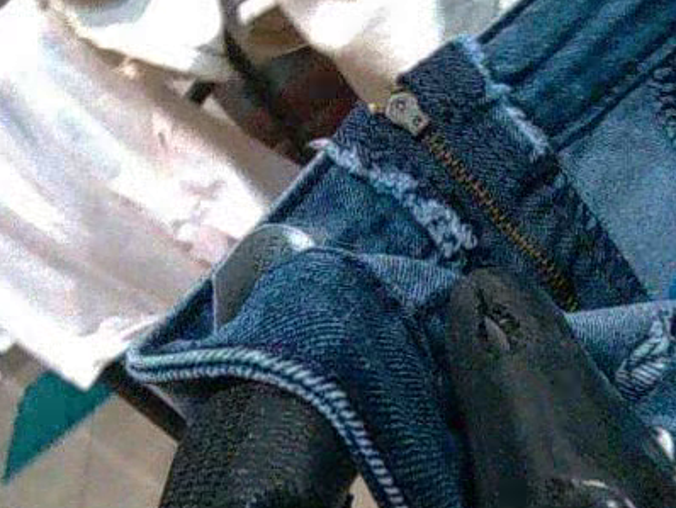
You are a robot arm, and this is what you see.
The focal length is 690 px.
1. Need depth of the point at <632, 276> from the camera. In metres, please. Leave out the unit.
0.144
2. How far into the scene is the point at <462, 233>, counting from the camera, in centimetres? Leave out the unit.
13.9
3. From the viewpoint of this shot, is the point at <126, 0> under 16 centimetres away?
No
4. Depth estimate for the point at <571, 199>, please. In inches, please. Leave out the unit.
5.8
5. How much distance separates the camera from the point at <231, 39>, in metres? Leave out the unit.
0.324
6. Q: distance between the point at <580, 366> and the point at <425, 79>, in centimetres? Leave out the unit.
8.5
